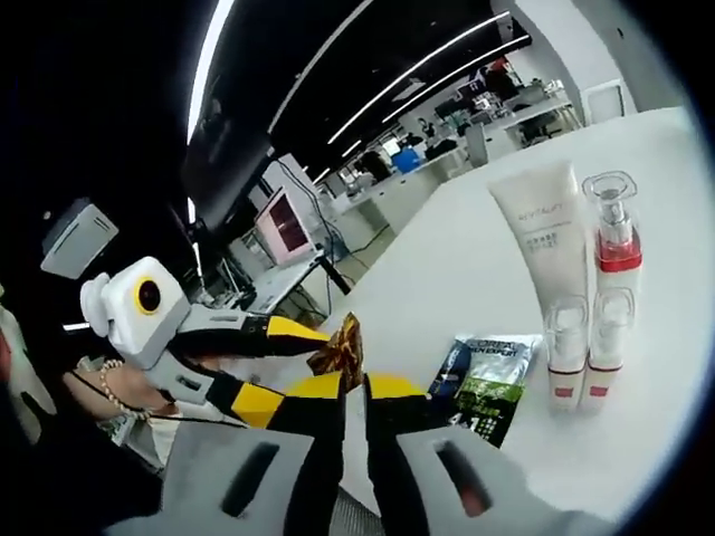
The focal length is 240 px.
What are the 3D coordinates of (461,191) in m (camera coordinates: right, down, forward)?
(0.409, -0.293, 0.799)

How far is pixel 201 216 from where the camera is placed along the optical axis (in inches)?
34.22

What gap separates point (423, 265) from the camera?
52.9cm

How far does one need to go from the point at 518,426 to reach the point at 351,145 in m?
5.918

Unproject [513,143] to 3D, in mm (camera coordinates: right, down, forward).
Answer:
(1577, -1242, 1703)

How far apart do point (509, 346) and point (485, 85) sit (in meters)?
5.168

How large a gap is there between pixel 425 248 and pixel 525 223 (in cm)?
49.0

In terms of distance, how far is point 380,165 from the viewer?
161.69 inches

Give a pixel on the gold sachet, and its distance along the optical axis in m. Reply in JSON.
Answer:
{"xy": [348, 351], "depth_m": 0.139}

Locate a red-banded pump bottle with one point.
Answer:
[615,251]

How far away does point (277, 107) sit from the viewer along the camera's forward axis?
9.222 feet

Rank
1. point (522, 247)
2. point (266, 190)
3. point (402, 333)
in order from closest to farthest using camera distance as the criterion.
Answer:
1. point (522, 247)
2. point (402, 333)
3. point (266, 190)

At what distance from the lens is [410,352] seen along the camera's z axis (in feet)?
1.069

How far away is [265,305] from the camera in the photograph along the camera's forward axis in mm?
637

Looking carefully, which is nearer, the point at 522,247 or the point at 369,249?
the point at 522,247

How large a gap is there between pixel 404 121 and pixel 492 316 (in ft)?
20.032

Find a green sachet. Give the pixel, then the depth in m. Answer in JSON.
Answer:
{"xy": [486, 380], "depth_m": 0.200}

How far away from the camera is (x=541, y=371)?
0.161 meters

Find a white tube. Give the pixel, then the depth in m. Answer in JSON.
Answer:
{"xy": [542, 251], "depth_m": 0.118}

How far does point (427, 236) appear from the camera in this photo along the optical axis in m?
0.661

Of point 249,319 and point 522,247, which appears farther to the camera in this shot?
point 249,319
